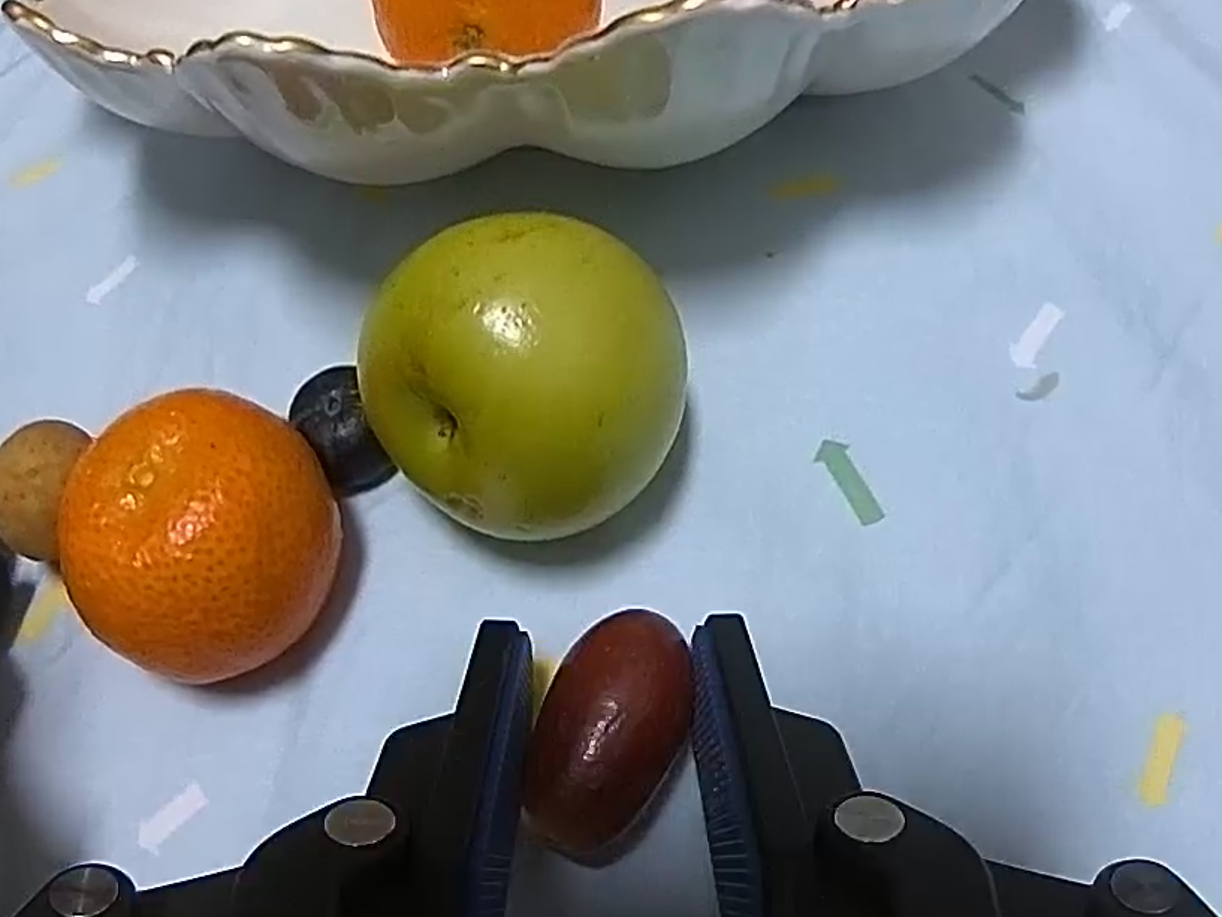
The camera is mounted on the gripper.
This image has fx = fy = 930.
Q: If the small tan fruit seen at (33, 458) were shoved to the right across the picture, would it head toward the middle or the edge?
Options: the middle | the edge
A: the middle
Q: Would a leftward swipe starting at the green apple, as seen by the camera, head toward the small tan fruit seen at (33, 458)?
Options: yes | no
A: yes
